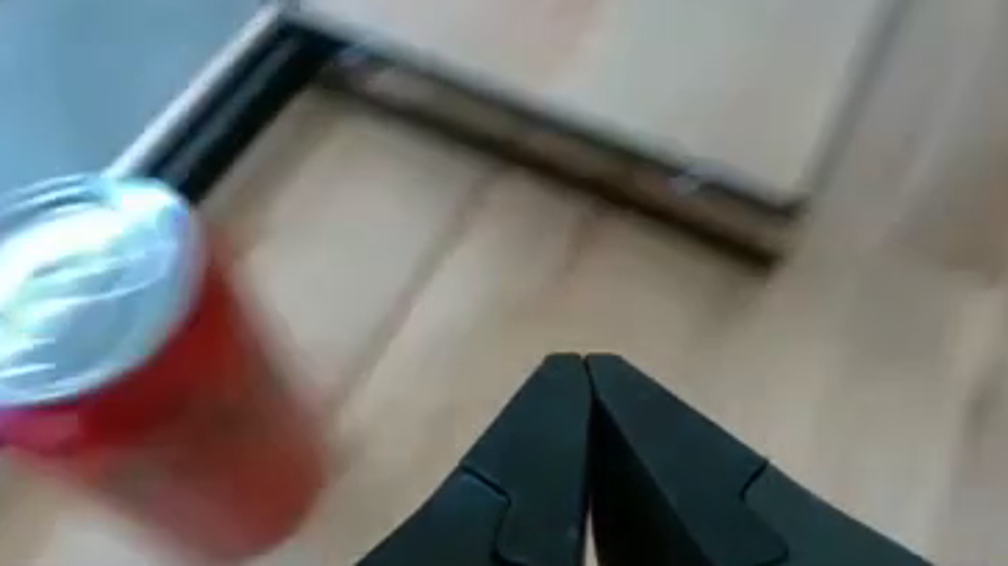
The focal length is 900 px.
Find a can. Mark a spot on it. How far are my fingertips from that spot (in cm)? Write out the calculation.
Where the fingertips would meet: at (588, 398), depth: about 11.0 cm
Can: at (106, 373), depth: about 17.1 cm
Ahead = object depth - fingertip depth = 17.1 - 11.0 = 6.1 cm
Right of the fingertips: about -8.6 cm
Down from the fingertips: about 0.6 cm
Distance = sqrt(ahead^2 + right^2 + down^2) = sqrt(6.1^2 + (-8.6)^2 + 0.6^2) = 10.6 cm
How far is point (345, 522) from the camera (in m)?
0.275
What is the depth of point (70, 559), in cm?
27.3
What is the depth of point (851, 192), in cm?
33.2
